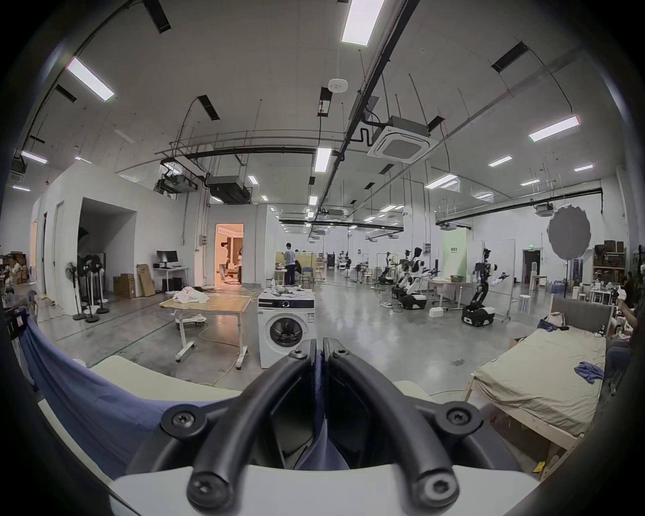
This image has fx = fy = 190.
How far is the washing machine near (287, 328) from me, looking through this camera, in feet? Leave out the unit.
6.4
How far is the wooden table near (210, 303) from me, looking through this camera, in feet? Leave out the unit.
6.0
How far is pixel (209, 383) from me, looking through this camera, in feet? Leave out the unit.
4.6
